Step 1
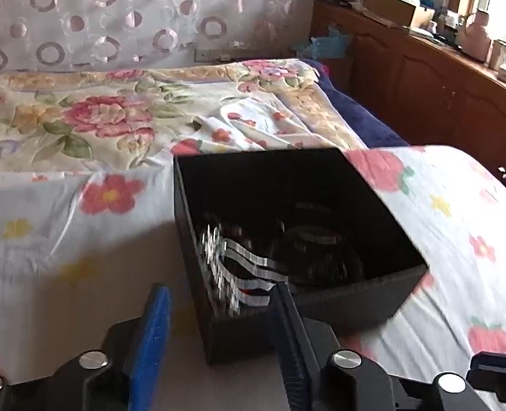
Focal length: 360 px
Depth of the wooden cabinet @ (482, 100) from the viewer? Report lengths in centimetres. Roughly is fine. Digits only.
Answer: 116
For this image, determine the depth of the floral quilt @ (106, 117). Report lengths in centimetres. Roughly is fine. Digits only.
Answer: 92
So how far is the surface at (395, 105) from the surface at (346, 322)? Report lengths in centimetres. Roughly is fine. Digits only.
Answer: 166
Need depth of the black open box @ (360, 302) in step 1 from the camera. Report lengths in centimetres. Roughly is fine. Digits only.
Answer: 18
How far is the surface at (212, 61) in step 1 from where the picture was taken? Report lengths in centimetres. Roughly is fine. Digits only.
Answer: 200
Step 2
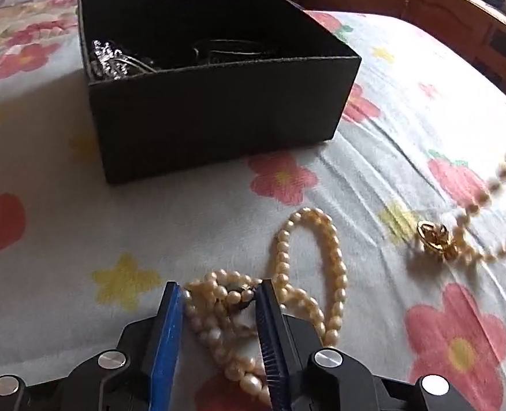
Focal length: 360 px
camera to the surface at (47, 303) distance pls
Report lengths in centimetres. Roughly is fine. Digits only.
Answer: 12
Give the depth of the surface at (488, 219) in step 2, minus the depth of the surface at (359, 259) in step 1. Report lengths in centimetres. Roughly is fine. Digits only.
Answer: -5
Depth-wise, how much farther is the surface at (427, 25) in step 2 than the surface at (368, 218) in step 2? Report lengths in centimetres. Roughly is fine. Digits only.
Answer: 100
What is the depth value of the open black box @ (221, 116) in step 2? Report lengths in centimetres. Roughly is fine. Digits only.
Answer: 15
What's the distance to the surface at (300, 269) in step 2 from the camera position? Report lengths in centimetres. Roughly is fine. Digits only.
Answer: 15
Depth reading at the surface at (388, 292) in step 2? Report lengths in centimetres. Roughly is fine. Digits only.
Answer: 15
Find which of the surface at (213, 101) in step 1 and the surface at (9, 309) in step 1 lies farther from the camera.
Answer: surface at (213, 101) in step 1
